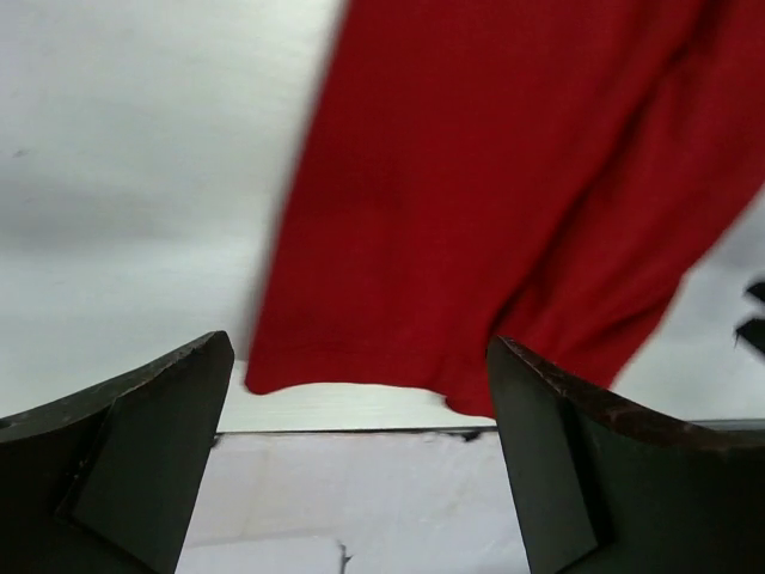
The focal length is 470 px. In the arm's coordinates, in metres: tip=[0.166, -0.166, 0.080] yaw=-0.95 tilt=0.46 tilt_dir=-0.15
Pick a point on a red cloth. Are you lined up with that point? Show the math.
Red cloth: at (521, 166)
Spot straight below the gripper: (313, 255)
Error right in the image: about 0.095 m
Error up in the image: about 0.031 m
Image right, in the arm's axes = (cos(yaw), sin(yaw)) = (cos(-0.95), sin(-0.95)) = (0.582, -0.813)
Image up, in the arm's axes = (-sin(yaw), cos(yaw)) = (0.813, 0.582)
Move = error right * image right + error up * image up = 0.095 * (0.582, -0.813) + 0.031 * (0.813, 0.582) = (0.080, -0.059) m
New position = tip + move = (0.166, -0.166) + (0.080, -0.059) = (0.246, -0.225) m
Length of the move = sqrt(0.080^2 + (-0.059)^2) = 0.099 m
Lined up (within 0.02 m)? 0.099 >= 0.02, so no
